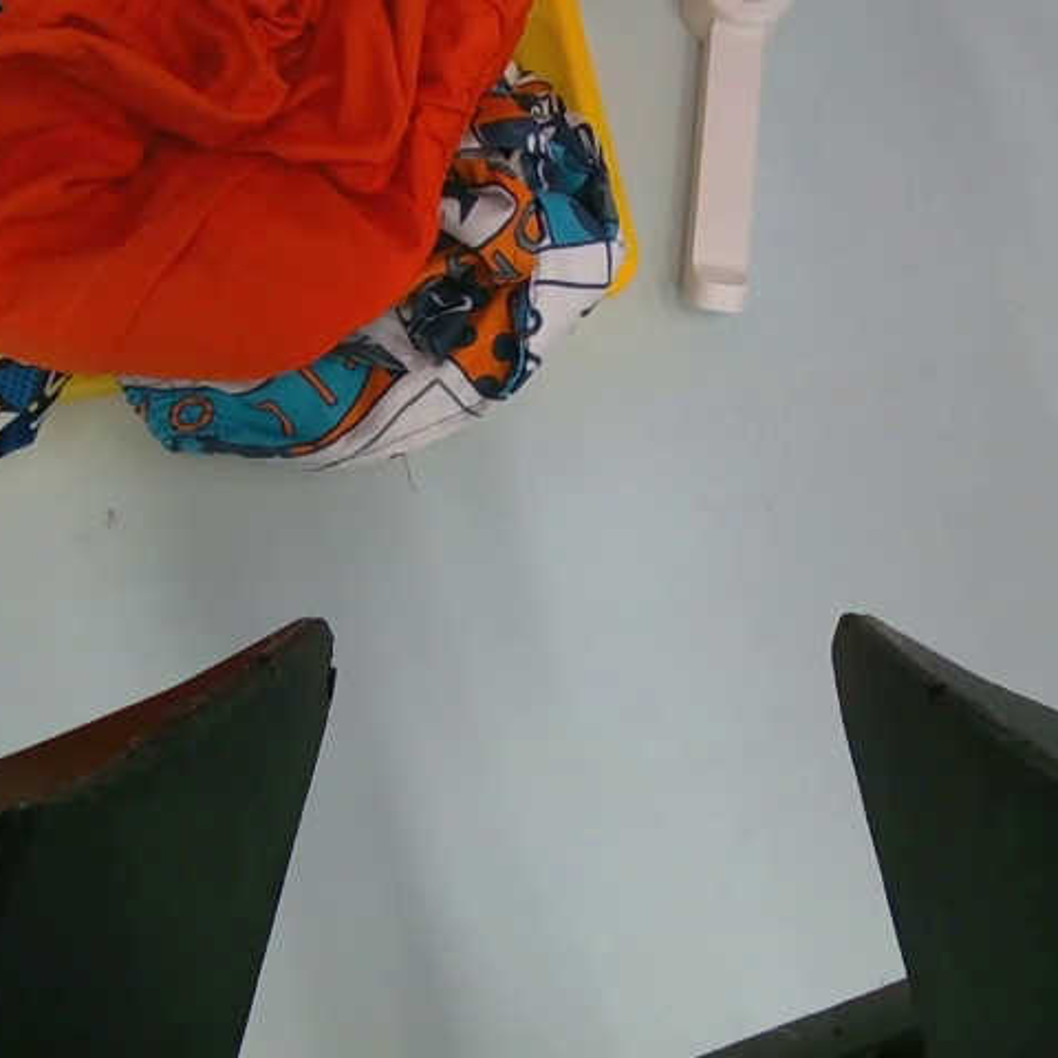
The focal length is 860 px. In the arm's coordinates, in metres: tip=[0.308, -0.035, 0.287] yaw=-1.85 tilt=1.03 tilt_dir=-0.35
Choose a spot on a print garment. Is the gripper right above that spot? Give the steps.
Print garment: pixel (457, 309)
Where the gripper would land: (519, 653)
Gap right in the picture ~ -0.030 m
Gap up in the picture ~ 0.141 m
Picture right, in the arm's axes = (cos(yaw), sin(yaw)) = (cos(-1.85), sin(-1.85)) = (-0.276, -0.961)
Picture up, in the arm's axes = (-sin(yaw), cos(yaw)) = (0.961, -0.276)
Move = gap right * picture right + gap up * picture up = -0.030 * (-0.276, -0.961) + 0.141 * (0.961, -0.276) = (0.144, -0.010) m
Target = tip + move = (0.308, -0.035) + (0.144, -0.010) = (0.452, -0.045) m
Distance to move = sqrt(0.144**2 + (-0.010)**2) = 0.144 m
Lined up (within 0.02 m)? 0.144 >= 0.02, so no
